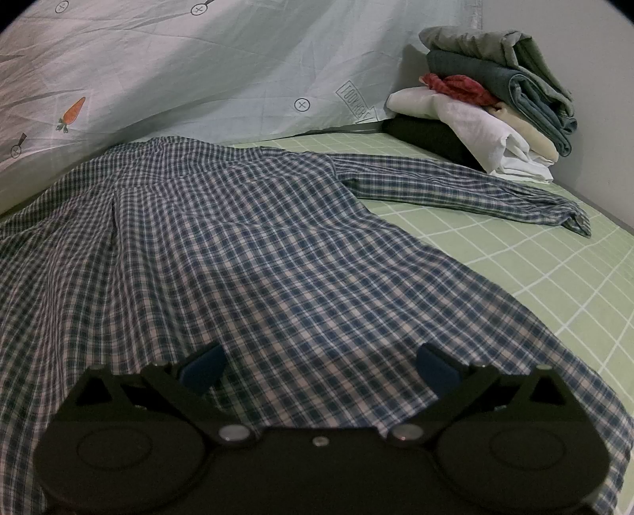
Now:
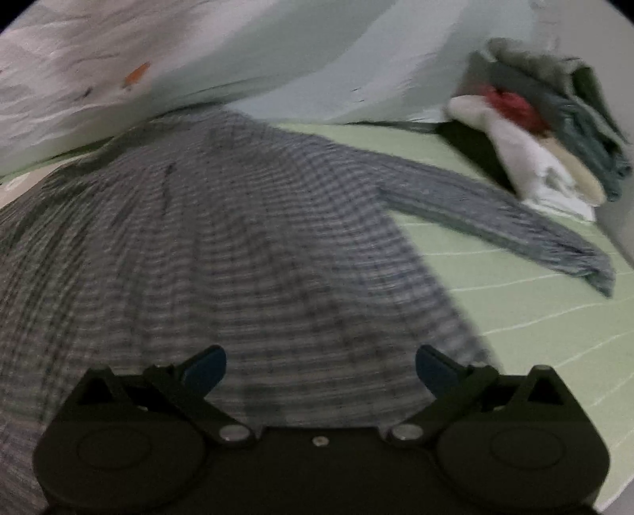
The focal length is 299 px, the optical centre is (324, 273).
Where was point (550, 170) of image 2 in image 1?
[508, 139]
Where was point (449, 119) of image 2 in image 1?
[393, 115]
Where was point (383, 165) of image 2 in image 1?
[349, 164]
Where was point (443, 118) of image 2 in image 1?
[386, 115]
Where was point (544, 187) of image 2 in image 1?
[504, 156]
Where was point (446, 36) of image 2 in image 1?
[379, 34]
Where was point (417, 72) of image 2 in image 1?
[355, 73]
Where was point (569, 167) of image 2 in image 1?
[523, 133]
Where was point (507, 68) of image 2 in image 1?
[446, 54]
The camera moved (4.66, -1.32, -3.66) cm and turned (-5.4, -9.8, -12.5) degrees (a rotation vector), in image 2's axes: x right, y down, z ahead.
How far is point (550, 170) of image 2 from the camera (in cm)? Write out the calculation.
Same point in image 1: (508, 139)
Lens distortion: too large to triangulate
Depth ≈ 30.2 cm
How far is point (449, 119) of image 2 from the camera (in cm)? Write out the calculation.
Same point in image 1: (393, 115)
Lens distortion: too large to triangulate
Depth ≈ 52.6 cm
